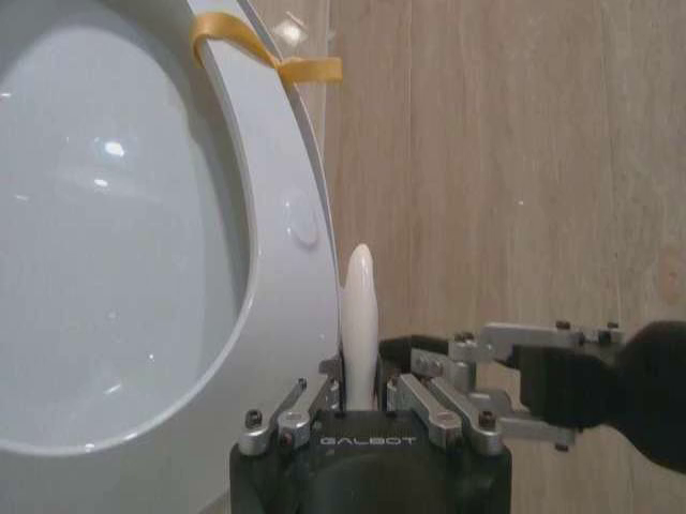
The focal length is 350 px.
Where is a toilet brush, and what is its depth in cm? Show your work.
Pixel: (358, 321)
Endpoints: (341, 327), (378, 326)
Size in the image = sqrt((378 - 341)^2 + (327 - 326)^2) = 37 px
True size: about 2.1 cm
Distance from the camera = focal length * true size / size in the image = 350 * 2.1 / 37 = 19.9 cm
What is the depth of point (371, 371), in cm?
19.4
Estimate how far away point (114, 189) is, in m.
0.269
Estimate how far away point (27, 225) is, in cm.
22.5
